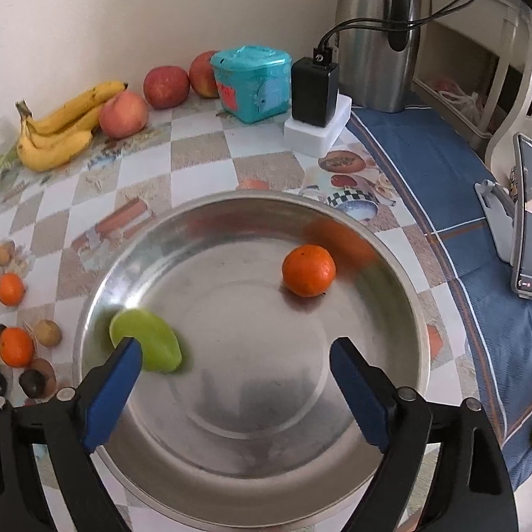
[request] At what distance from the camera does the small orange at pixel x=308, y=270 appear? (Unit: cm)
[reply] 16.3 cm
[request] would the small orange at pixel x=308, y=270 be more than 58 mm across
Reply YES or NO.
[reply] NO
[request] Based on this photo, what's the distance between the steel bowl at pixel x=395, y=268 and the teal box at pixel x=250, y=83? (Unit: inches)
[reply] 9.4 in
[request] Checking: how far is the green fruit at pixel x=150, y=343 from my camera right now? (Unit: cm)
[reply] 15.3 cm
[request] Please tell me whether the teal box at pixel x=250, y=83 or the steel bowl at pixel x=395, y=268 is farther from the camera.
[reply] the teal box
